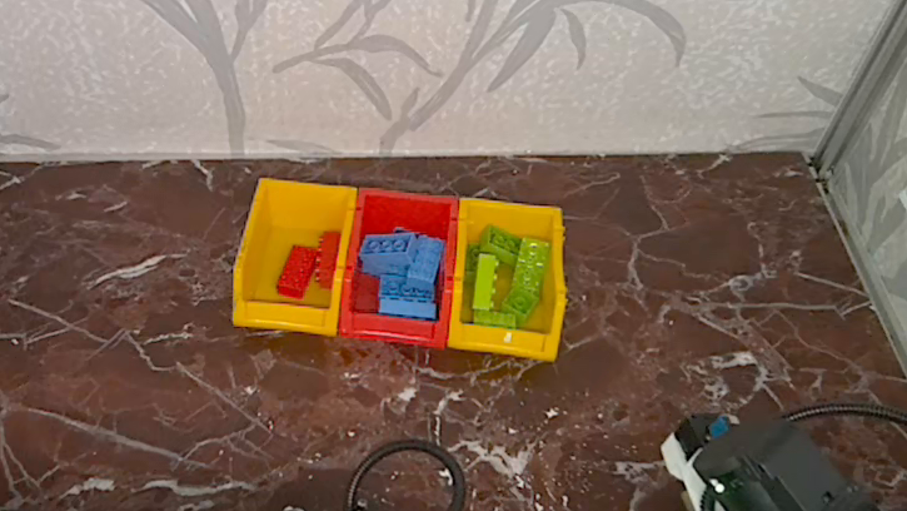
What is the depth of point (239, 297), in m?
1.035
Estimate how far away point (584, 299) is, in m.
1.094
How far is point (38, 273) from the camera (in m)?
1.120
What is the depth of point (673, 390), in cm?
101.3
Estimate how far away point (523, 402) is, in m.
1.003
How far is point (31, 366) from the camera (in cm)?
103.3
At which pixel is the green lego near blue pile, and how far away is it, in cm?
(531, 266), 109.0 cm
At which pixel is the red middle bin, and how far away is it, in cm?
(382, 209), 107.6 cm
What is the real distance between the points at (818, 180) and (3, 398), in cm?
106.9
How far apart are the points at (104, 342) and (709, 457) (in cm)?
69.1
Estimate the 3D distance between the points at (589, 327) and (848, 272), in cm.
34.2
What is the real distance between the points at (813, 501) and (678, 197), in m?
0.712
